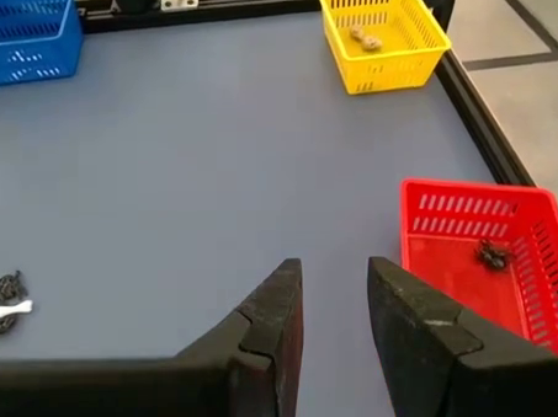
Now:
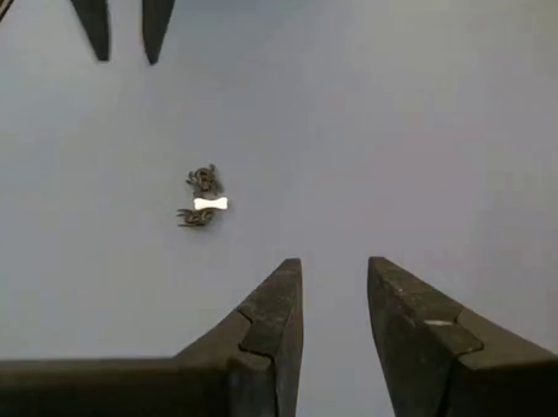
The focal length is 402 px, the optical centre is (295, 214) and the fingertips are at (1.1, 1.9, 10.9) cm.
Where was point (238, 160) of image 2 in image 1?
[45, 262]
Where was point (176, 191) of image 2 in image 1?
out of view
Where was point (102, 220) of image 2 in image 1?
out of view
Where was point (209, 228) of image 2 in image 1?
[10, 335]
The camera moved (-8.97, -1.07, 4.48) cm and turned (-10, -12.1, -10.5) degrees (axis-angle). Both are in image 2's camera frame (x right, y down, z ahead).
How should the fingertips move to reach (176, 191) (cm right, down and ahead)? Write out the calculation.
Same point in image 1: out of view, so can't triangulate
Estimated depth: about 31.9 cm
Right of the camera = (x - centre x) * depth / focal length = (176 - 295) * 31.9 / 402 = -9.4 cm
Down from the camera = (y - centre y) * depth / focal length = (191 - 214) * 31.9 / 402 = -1.8 cm
From the fingertips = (right, down, depth) - fingertips = (-9.4, -1.8, 31.9) - (1.1, 1.9, 10.9) = (-10.5, -3.7, 21.0) cm
Between the fingers? no
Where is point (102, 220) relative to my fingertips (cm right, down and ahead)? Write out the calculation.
Same point in image 1: out of view, so can't triangulate
Estimated depth: about 31.4 cm
Right of the camera = (x - centre x) * depth / focal length = (102 - 295) * 31.4 / 402 = -15.1 cm
Down from the camera = (y - centre y) * depth / focal length = (220 - 214) * 31.4 / 402 = 0.5 cm
From the fingertips = (right, down, depth) - fingertips = (-15.1, 0.5, 31.4) - (1.1, 1.9, 10.9) = (-16.2, -1.4, 20.5) cm
Between the fingers? no
